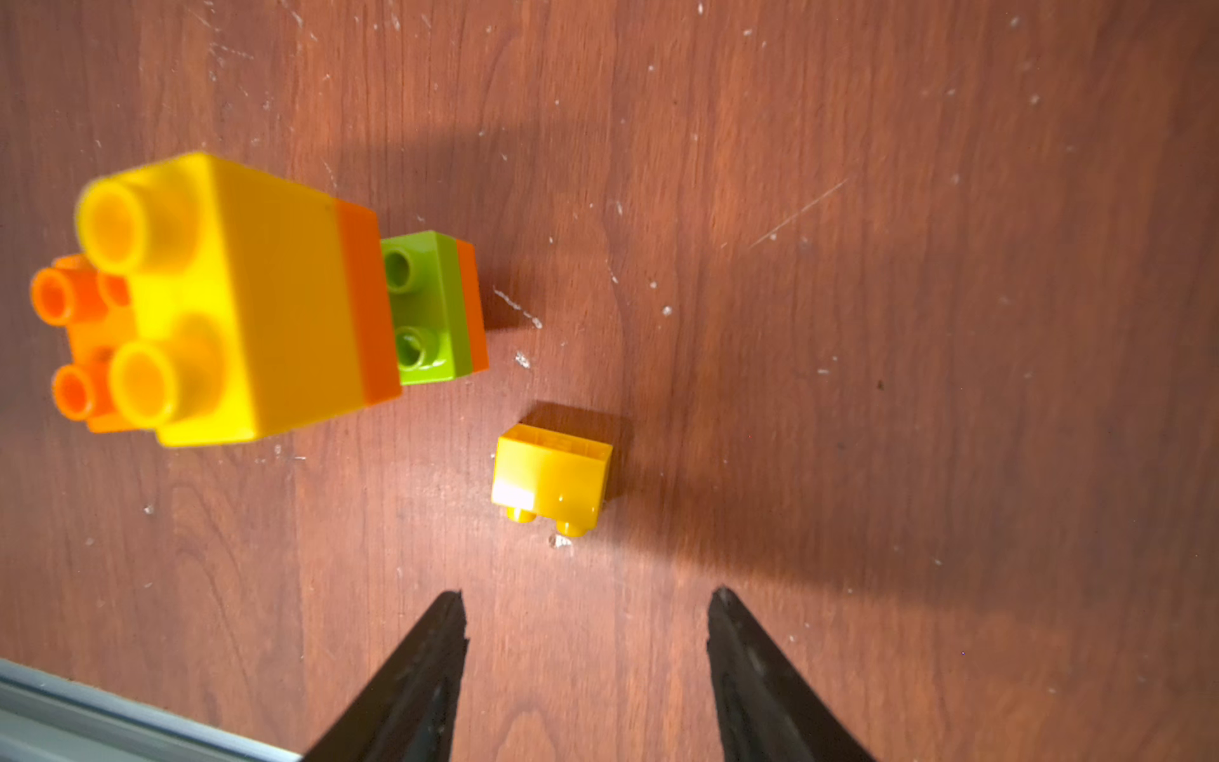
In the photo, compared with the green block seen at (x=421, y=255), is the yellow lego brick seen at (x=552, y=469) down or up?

Down

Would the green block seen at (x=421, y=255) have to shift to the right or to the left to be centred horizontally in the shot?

Right

